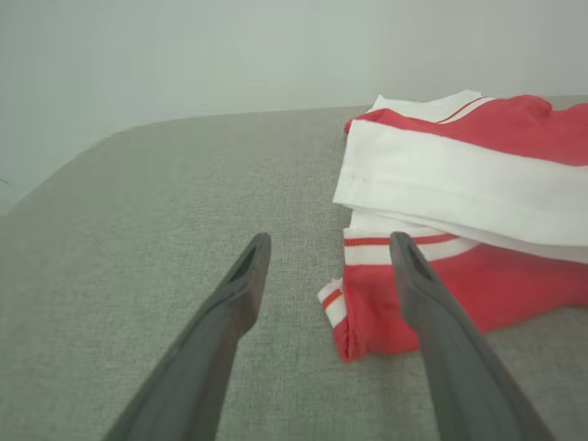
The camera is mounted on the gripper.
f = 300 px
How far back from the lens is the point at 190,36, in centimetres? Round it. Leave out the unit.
53
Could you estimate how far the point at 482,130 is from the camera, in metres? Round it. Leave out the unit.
0.25
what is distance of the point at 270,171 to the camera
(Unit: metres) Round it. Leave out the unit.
0.26
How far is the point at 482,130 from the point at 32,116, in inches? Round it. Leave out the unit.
32
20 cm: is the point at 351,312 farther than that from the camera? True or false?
False.
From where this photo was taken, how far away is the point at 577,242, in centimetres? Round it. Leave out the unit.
11
